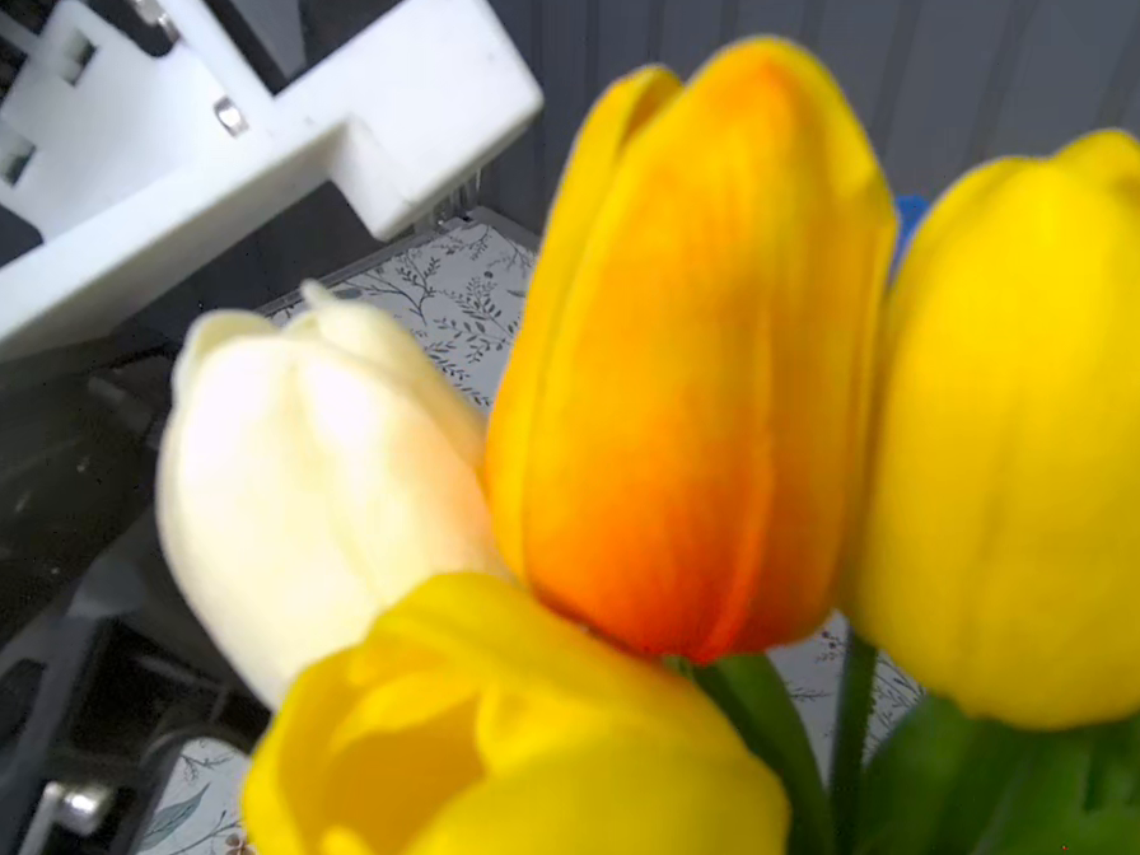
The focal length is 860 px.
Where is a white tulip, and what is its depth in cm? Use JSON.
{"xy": [325, 505], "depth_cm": 7.8}
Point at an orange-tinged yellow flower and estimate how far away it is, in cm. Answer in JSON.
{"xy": [672, 473], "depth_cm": 6.7}
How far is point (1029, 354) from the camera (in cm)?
6.5
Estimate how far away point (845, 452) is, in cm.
7.1
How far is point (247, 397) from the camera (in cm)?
7.9
